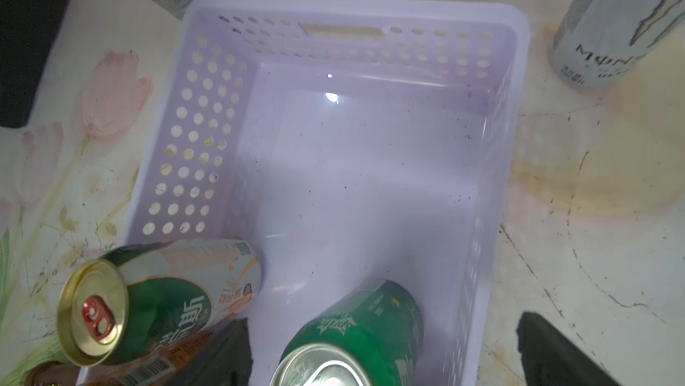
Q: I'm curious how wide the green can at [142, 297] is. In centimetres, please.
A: 6.5
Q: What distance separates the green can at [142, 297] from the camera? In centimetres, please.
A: 17.2
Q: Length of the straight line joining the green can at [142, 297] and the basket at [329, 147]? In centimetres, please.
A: 16.4
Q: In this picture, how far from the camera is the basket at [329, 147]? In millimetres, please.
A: 276
